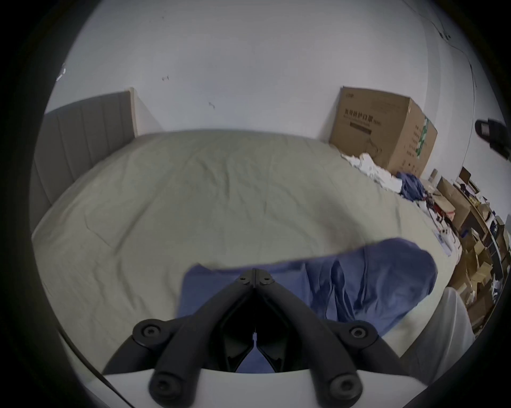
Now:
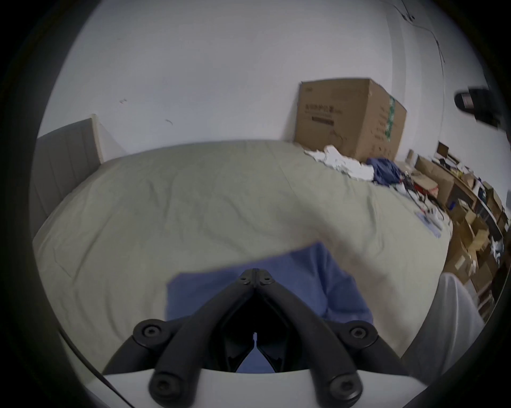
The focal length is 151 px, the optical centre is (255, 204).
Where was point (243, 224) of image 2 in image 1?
[302, 213]
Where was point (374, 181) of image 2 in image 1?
[401, 194]
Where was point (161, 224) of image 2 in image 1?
[223, 203]
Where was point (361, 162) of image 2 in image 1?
[392, 175]
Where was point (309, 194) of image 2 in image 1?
[350, 196]
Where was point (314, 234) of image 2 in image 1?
[357, 230]
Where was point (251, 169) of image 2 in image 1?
[298, 164]
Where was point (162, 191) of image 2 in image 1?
[215, 171]
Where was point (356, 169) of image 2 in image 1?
[387, 180]
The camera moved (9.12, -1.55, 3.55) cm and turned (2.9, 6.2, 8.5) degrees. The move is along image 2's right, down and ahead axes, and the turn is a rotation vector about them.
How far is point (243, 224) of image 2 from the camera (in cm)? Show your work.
In image 1: (302, 213)
Lens distortion: small
Without the rotation = (302, 213) rotated by (-2.9, -6.2, -8.5) degrees = (286, 215)
Parallax in x = 286 − 243 = 43 px
Pixels from centre = 286 − 255 = 31 px
Depth = (focal length × move right − pixels from centre × move ahead) ÷ parallax = (151 × 9.12 − 31 × 3.55) ÷ 43 = (1377.12 − 110.05) ÷ 43 = 1267.07 ÷ 43 = 29.5 cm
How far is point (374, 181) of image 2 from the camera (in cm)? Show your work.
In image 1: (401, 194)
Lens distortion: too large to triangulate
Estimated depth ≈ 54.5 cm
